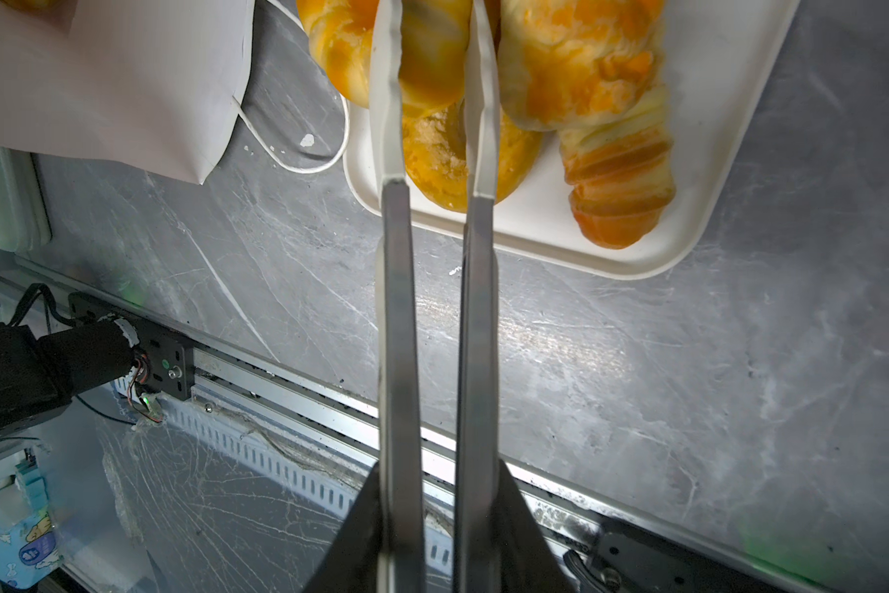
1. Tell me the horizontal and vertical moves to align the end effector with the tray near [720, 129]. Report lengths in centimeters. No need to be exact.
15 cm to the right, 8 cm up
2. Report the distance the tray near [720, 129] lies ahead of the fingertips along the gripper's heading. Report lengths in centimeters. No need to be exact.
12 cm
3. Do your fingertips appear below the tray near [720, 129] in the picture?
yes
